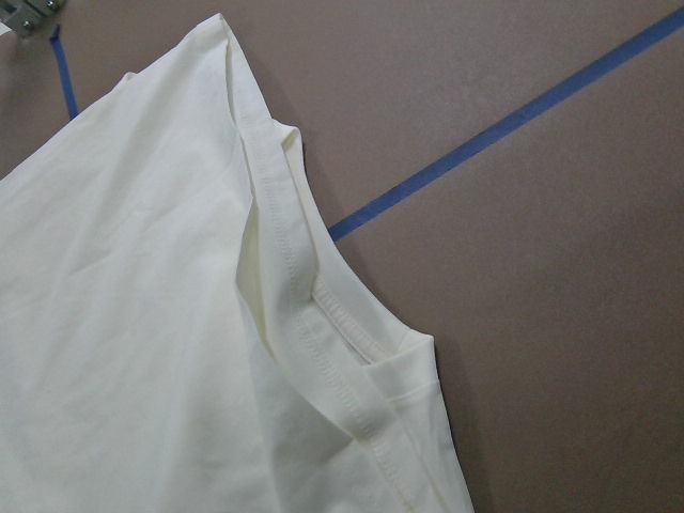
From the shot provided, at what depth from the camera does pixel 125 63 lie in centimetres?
43.3

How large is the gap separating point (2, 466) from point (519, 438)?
0.35 meters

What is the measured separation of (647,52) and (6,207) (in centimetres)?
49.6

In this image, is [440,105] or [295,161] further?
[295,161]

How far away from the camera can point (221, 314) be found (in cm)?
31.1

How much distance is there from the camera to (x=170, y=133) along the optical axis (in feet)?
1.27

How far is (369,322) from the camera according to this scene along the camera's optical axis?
27.6 cm

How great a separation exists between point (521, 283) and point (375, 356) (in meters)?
0.09

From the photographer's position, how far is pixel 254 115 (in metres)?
0.35

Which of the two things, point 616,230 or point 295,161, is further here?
point 295,161

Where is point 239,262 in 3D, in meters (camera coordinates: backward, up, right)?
(-0.302, -0.005, -0.063)

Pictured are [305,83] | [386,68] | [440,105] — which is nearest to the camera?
[440,105]

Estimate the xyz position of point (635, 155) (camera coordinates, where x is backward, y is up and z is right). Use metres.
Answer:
(-0.250, 0.050, 0.148)

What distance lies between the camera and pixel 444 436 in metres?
0.24

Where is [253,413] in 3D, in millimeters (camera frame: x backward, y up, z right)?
(-285, -91, -52)

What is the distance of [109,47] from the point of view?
0.45 metres

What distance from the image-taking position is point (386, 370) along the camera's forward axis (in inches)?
10.26

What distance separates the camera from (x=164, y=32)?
1.393 ft

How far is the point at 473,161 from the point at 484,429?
144mm

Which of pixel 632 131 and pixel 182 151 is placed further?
pixel 182 151

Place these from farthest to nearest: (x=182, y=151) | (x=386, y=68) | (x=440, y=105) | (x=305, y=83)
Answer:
1. (x=182, y=151)
2. (x=305, y=83)
3. (x=386, y=68)
4. (x=440, y=105)

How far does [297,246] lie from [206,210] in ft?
0.31

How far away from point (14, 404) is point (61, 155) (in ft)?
0.68
